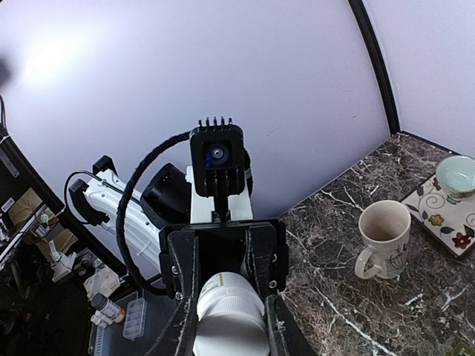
If a push sent the mug sliding away from the white cap @ (231, 328), which direction would it head from the camera's viewpoint, left or right?
Answer:
right
Suppose a bug flipped the camera feed horizontally. Would the mug then show up to the left or right of the white cap @ (231, 328)?
Answer:
left
If a second camera were placed far out along the first camera's view direction, facing back at it, which object would it see as more distant, the mug or the white cap @ (231, 328)?
Answer:
the white cap
